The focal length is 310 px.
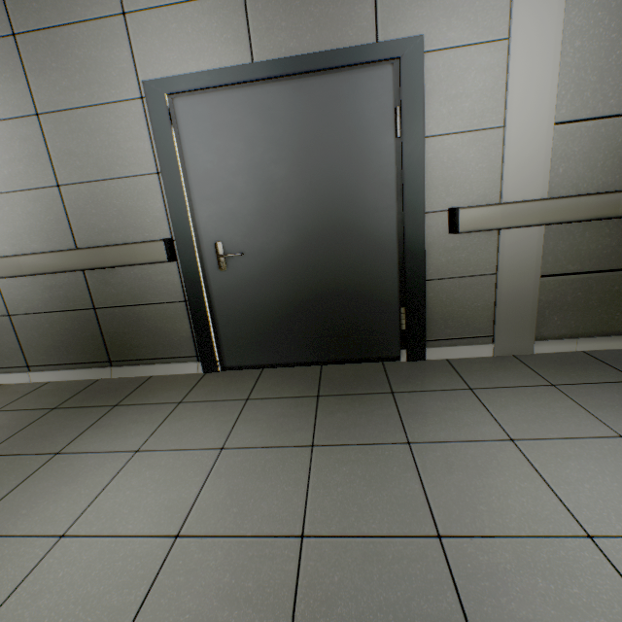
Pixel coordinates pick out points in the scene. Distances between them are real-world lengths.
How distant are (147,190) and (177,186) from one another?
0.26 m

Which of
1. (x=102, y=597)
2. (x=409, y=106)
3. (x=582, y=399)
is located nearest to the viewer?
(x=102, y=597)

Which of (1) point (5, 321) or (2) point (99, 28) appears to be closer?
(2) point (99, 28)

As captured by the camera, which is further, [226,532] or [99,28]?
[99,28]

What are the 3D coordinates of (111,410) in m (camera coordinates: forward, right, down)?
(2.23, -1.43, 0.72)

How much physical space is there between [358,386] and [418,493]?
36.9 inches

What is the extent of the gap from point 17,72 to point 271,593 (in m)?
3.46

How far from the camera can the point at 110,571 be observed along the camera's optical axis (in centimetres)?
112

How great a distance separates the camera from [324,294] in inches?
95.6

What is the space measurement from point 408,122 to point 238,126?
3.79ft

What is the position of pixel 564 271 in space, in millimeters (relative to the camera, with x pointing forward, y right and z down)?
(2262, 1841, -286)

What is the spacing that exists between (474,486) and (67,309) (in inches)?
125

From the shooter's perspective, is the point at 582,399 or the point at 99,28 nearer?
the point at 582,399

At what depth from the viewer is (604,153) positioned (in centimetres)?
204

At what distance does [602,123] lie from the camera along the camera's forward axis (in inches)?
78.8

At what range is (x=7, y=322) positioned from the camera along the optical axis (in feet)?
9.02

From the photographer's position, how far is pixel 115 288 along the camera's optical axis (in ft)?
8.46

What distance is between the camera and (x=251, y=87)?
2088 millimetres

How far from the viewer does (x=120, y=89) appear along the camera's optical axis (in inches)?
85.7

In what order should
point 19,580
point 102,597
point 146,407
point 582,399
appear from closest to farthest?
point 102,597 < point 19,580 < point 582,399 < point 146,407

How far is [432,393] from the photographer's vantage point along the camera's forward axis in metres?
2.03

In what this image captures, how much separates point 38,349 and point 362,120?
3312 millimetres

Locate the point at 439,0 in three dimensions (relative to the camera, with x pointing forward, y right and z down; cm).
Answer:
(190, 79, -189)
